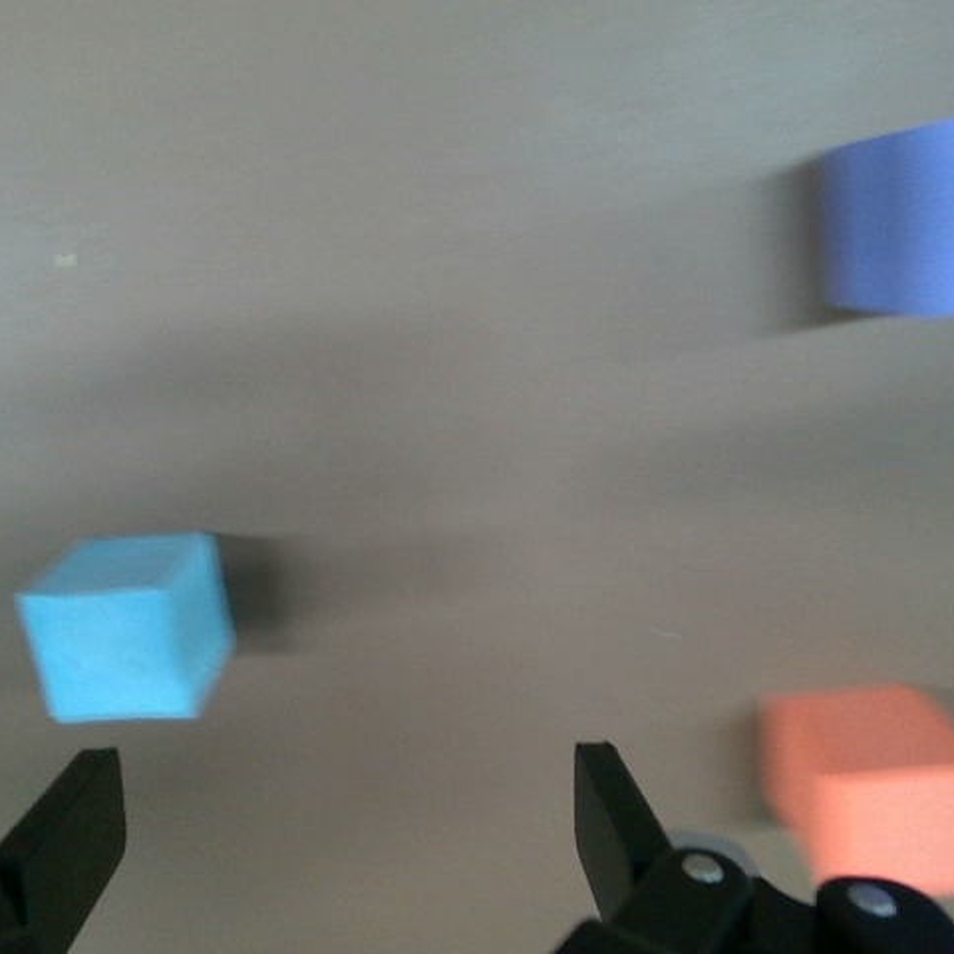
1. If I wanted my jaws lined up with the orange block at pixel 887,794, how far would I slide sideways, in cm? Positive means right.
21.0
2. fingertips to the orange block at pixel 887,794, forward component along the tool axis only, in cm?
13.5
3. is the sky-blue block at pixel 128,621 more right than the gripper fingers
No
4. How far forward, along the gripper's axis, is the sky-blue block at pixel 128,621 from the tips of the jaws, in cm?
13.9
